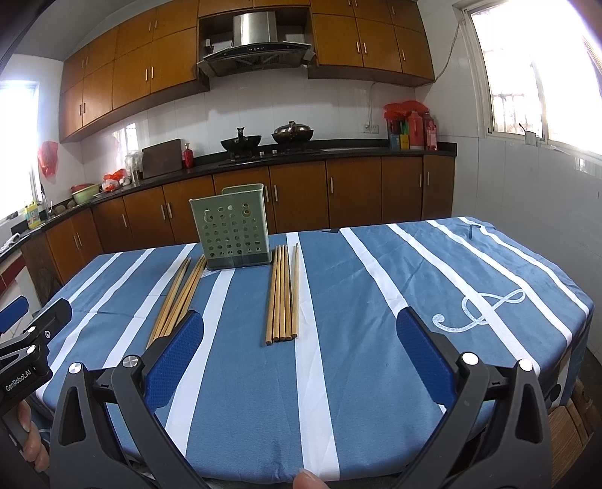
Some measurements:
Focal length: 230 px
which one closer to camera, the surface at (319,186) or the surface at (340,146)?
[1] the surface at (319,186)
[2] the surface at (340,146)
1
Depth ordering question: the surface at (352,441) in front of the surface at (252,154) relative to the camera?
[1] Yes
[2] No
1
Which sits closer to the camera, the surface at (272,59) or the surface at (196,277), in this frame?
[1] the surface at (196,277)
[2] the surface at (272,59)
1
